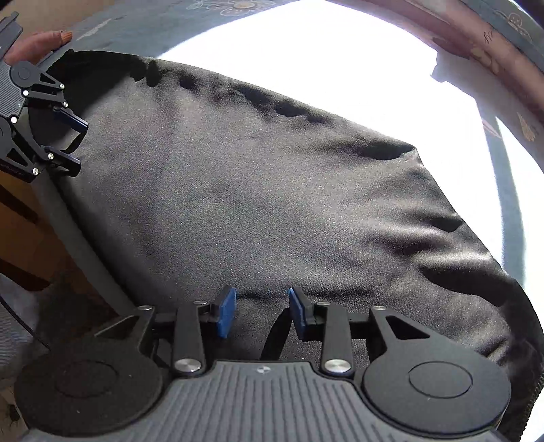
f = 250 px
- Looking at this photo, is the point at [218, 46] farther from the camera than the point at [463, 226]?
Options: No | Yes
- Yes
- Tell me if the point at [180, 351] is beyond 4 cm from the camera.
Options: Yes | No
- Yes
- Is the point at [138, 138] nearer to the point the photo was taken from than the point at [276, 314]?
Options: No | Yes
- No
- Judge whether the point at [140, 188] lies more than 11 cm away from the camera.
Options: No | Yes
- Yes
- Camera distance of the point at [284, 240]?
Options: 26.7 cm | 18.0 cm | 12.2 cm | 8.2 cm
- 18.0 cm
